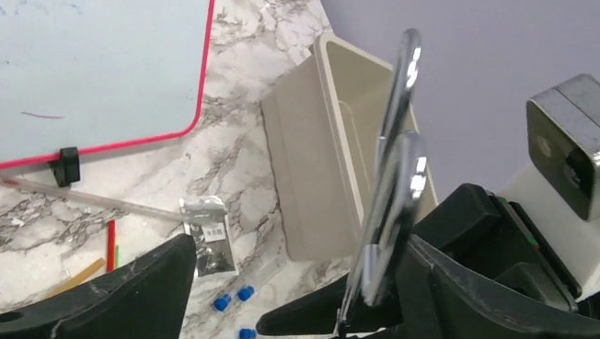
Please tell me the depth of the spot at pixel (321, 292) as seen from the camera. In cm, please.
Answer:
18.6 cm
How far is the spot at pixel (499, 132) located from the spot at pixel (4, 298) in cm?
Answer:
74.3 cm
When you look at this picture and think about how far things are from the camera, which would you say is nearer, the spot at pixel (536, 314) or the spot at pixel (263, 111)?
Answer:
The spot at pixel (536, 314)
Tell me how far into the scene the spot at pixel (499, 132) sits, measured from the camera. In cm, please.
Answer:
72.1 cm
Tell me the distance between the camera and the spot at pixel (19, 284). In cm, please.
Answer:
31.9 cm
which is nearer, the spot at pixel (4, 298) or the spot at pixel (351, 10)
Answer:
The spot at pixel (4, 298)
